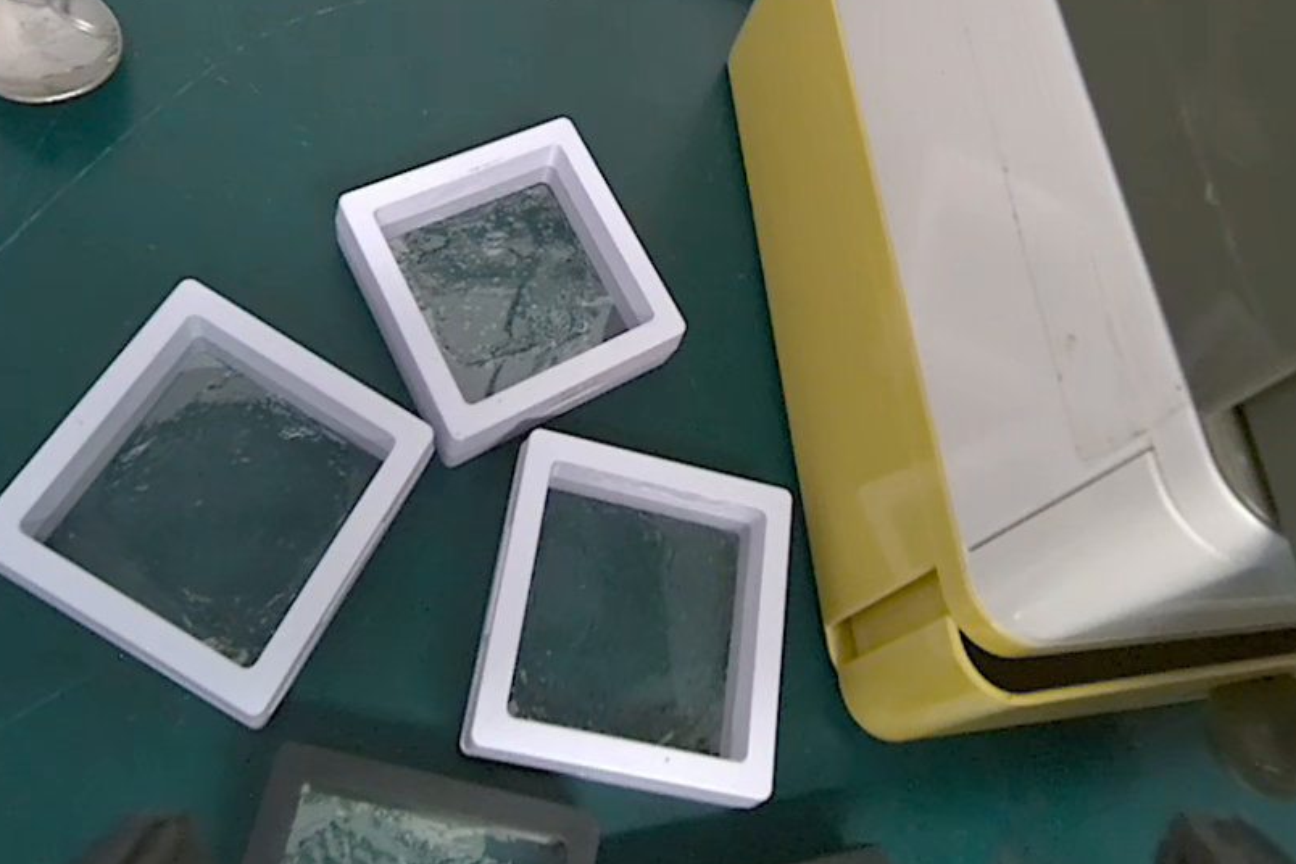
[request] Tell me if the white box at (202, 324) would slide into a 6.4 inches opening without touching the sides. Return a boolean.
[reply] True
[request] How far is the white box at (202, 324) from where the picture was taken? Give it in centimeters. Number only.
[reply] 25.4
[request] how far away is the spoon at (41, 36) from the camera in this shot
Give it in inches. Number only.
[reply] 10.8
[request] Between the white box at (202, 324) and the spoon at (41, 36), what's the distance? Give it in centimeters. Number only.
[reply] 8.6
